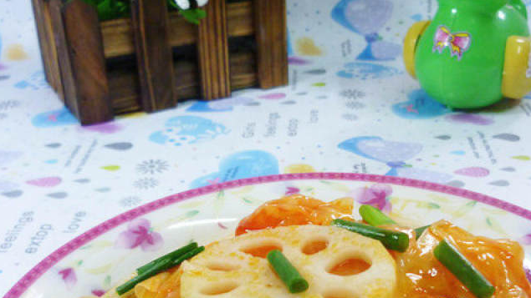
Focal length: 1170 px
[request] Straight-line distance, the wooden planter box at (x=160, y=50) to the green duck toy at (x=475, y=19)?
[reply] Approximately 15.5 centimeters.
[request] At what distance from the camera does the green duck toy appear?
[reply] I'd say 57.4 centimeters.
